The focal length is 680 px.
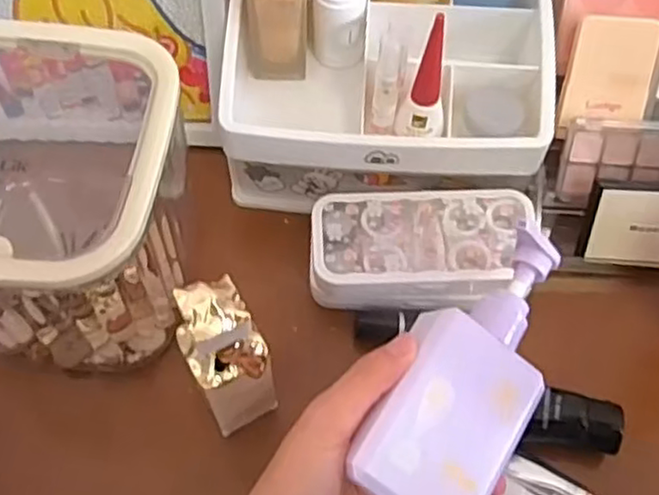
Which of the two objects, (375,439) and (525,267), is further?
(525,267)

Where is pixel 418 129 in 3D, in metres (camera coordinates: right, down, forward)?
(0.053, -0.070, 0.403)

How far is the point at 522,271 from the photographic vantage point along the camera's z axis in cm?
34.9

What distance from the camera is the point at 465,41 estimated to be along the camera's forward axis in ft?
1.38

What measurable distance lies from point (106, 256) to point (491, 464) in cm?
19.5

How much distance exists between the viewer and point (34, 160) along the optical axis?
0.45 meters

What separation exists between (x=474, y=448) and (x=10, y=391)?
0.27 metres

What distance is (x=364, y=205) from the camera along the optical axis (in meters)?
0.43

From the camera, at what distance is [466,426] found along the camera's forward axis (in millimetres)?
307

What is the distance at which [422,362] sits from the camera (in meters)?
0.31

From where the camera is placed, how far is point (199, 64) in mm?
459

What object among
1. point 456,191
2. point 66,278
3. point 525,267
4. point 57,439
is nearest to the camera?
point 66,278

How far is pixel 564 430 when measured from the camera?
0.38 m

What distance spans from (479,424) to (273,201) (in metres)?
0.22

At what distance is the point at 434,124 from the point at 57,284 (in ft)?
0.75

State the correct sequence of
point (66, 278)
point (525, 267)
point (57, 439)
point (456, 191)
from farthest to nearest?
point (456, 191)
point (57, 439)
point (525, 267)
point (66, 278)

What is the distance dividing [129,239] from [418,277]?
176 mm

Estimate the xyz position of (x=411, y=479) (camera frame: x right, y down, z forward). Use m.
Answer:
(0.035, 0.099, 0.295)

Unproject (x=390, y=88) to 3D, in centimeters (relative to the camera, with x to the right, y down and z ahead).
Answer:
(3.5, -9.2, 39.0)

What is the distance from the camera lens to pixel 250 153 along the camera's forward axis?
420 millimetres

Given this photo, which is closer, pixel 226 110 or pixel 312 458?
pixel 312 458

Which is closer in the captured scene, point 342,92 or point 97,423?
point 97,423

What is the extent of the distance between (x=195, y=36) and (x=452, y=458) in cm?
30.5
